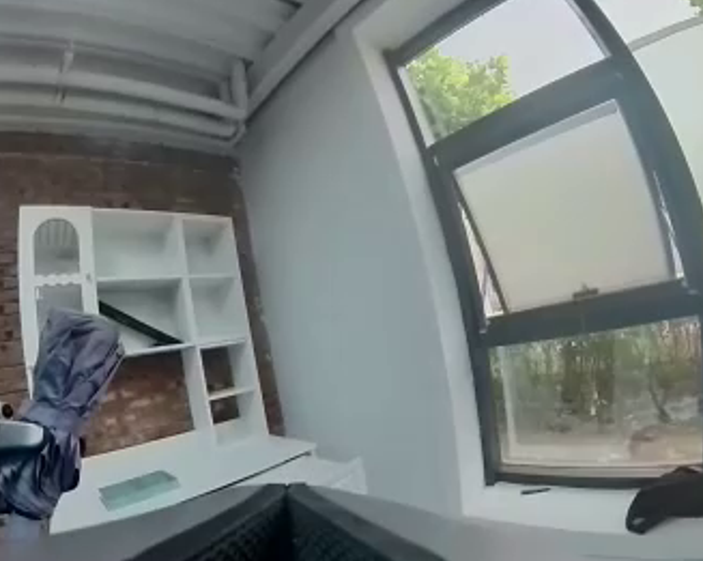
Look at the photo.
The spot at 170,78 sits 167.8 cm from the camera.
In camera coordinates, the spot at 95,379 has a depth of 26.0 cm.
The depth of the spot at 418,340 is 127.5 cm.
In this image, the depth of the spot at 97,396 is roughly 26.1 cm.
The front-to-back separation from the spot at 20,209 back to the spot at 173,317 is 55.2 cm.
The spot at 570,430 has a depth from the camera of 117.6 cm.
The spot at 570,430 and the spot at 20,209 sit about 239.5 cm from each other.
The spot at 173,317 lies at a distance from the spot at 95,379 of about 131.5 cm.
